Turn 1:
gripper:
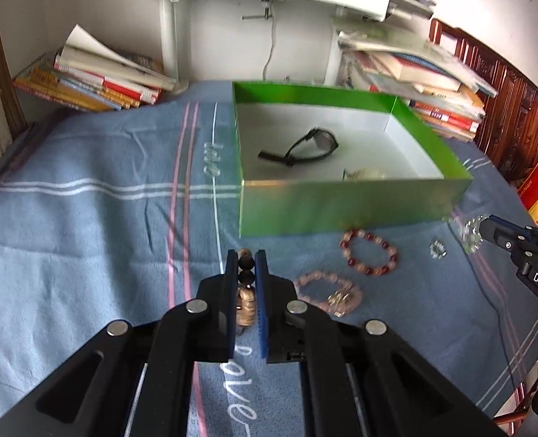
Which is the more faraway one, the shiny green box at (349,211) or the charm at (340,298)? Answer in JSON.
{"estimate": "shiny green box"}
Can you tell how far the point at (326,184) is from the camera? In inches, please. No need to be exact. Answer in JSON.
{"estimate_in": 8}
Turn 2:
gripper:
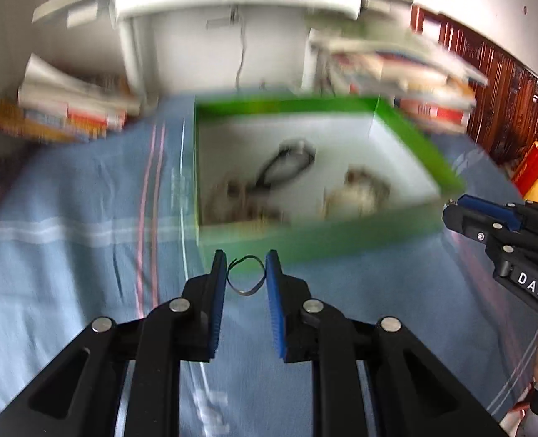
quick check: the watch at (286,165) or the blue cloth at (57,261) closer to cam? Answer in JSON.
{"estimate": "blue cloth"}
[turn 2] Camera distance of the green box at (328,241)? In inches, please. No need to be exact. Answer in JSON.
{"estimate_in": 8}
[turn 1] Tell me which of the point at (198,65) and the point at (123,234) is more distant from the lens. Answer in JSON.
{"estimate": "point at (198,65)"}
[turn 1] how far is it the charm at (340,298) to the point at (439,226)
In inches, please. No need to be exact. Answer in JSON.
{"estimate_in": 7}
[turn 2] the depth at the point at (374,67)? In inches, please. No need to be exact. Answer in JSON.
{"estimate_in": 12}
